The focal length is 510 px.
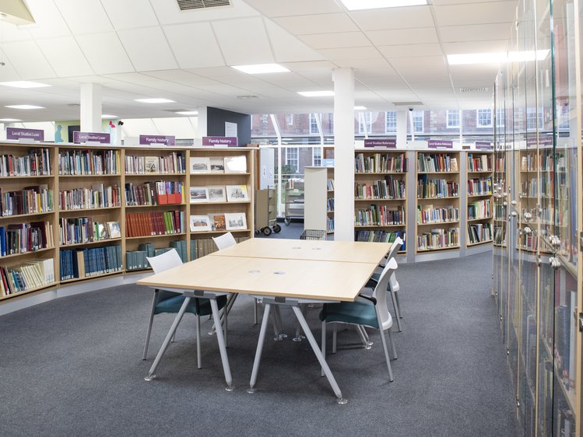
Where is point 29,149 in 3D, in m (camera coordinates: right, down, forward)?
(-3.02, -0.80, 6.09)

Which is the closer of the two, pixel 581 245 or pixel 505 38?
pixel 581 245

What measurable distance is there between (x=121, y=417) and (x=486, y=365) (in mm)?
2663

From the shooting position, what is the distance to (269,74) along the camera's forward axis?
788 cm

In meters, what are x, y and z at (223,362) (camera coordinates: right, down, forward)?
(-0.48, 1.03, 3.68)

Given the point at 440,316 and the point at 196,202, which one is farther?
the point at 196,202

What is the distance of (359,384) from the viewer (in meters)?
3.63

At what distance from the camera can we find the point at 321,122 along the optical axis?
14.9 m

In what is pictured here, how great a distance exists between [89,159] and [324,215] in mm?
3281

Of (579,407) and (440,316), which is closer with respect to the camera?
(579,407)

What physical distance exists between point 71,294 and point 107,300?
0.60 m

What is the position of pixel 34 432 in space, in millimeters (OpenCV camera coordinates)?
(-1478, 1237, 3037)

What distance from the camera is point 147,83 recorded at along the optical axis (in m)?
8.82

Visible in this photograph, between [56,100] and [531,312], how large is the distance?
11.3 meters

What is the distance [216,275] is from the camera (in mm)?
3941

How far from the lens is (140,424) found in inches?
122

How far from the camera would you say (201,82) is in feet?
28.2

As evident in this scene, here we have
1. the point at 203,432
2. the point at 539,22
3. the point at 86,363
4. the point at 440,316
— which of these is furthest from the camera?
the point at 440,316

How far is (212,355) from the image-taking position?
4230 millimetres

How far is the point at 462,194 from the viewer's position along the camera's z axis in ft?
28.9

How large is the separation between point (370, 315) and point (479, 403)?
949 millimetres

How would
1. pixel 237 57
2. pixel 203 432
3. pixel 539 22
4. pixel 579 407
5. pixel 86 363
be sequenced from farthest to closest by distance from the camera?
1. pixel 237 57
2. pixel 86 363
3. pixel 203 432
4. pixel 539 22
5. pixel 579 407

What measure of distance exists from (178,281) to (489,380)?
92.9 inches
